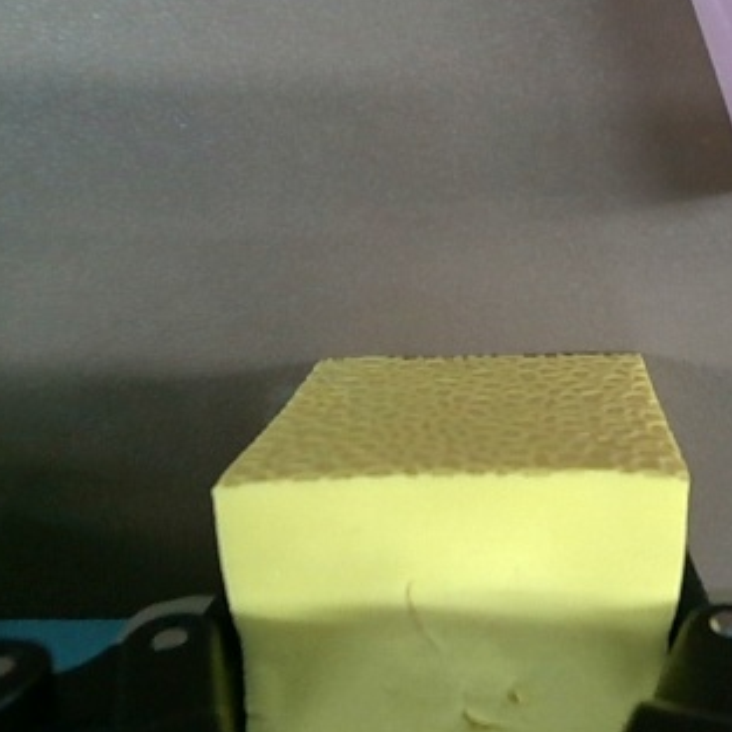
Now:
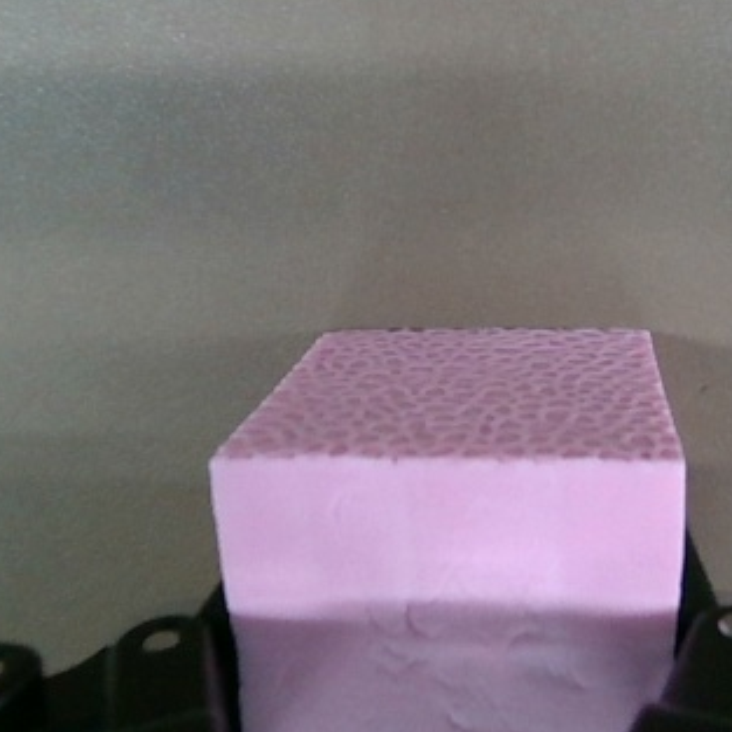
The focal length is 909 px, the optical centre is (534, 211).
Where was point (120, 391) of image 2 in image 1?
[82, 134]
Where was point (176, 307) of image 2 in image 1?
[150, 41]
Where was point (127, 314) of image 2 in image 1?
[95, 47]
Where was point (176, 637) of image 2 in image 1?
on the gripper
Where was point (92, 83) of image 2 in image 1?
out of view
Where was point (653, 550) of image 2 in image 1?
moved
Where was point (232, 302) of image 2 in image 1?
[213, 37]
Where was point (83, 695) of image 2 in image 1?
on the gripper
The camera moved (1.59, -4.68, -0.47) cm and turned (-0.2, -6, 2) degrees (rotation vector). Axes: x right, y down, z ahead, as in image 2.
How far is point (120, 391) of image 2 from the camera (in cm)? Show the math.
In image 1: (82, 134)
Lens distortion: small
Without the rotation = (82, 134) rotated by (0.2, 6, -2) degrees = (193, 148)
Disparity in y = 148 - 391 = -243 px
Pixels from centre = 148 - 211 = -63 px
Depth = (focal length × move down - pixels from centre × move ahead) / disparity = (909 × (-4.68) - (-63) × (-0.47)) / (-243) = (-4254.12 - 29.61) / (-243) = -4283.73 / (-243) = 17.6 cm
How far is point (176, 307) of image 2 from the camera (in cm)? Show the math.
In image 1: (150, 41)
Lens distortion: small
Without the rotation = (150, 41) rotated by (0.2, 6, -2) degrees = (252, 56)
Disparity in y = 56 - 307 = -251 px
Pixels from centre = 56 - 211 = -155 px
Depth = (focal length × move down - pixels from centre × move ahead) / disparity = (909 × (-4.68) - (-155) × (-0.47)) / (-251) = (-4254.12 - 72.85) / (-251) = -4326.97 / (-251) = 17.2 cm
